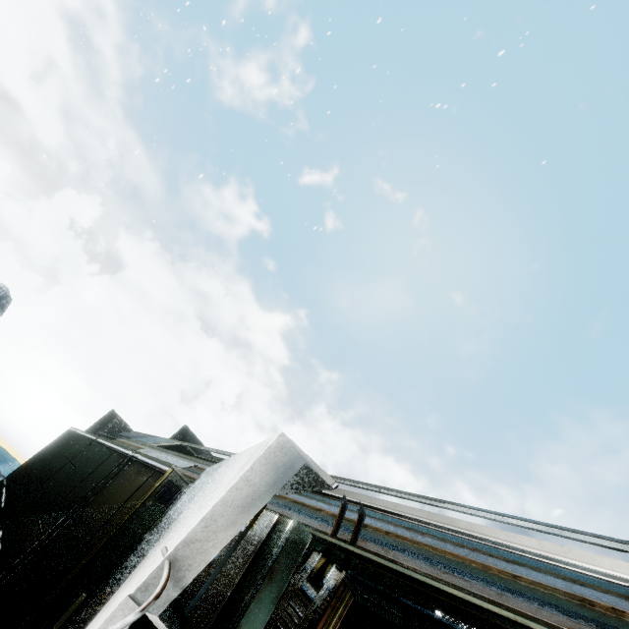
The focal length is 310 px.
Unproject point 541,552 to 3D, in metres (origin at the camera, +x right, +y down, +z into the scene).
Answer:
(1.63, 1.71, 2.26)

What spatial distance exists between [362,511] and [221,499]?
956 mm

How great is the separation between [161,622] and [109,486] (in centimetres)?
292

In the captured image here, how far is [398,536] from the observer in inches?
73.2

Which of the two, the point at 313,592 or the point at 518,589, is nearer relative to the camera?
the point at 518,589

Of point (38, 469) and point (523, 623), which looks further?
point (38, 469)

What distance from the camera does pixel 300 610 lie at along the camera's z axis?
1.59m

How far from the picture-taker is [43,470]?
18.7ft

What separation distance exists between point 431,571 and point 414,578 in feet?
0.60

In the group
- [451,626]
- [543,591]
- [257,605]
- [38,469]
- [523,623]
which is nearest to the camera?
[523,623]

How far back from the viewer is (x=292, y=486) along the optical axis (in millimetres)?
1468

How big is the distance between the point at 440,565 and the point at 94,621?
1.53m

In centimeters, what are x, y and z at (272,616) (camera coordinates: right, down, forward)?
(-22, 157, 163)

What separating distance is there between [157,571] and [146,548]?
2.14 feet

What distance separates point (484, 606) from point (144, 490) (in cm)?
284

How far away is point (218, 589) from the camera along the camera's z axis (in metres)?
1.72

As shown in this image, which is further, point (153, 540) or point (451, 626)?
point (451, 626)

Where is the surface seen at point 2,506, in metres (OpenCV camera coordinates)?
(-5.07, 3.12, 5.11)

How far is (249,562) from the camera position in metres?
1.75

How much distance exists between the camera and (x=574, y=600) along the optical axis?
4.12 feet

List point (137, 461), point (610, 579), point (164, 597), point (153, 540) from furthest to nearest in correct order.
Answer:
point (137, 461)
point (610, 579)
point (153, 540)
point (164, 597)

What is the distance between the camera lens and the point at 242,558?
1.81 m

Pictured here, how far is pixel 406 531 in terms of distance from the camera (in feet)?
6.34
